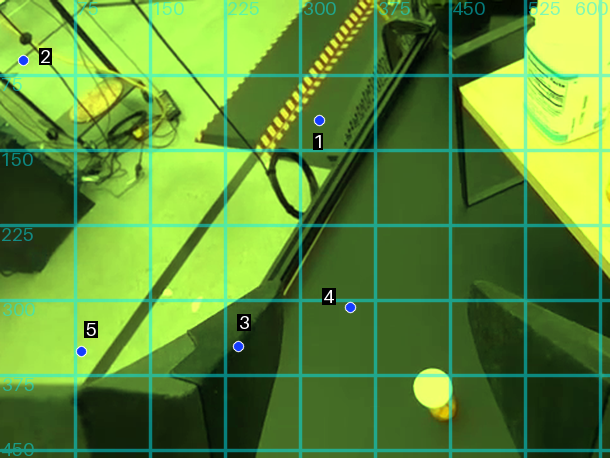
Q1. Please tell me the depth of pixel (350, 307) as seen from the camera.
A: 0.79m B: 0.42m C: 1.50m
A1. B

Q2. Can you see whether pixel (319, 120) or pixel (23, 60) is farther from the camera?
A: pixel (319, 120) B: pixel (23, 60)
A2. B

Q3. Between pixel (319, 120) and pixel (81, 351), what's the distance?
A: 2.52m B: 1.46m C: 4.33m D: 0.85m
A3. B

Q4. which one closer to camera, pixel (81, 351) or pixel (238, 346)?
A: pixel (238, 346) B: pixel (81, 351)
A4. A

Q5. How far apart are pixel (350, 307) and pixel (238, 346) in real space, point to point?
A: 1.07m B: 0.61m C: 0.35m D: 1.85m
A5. C

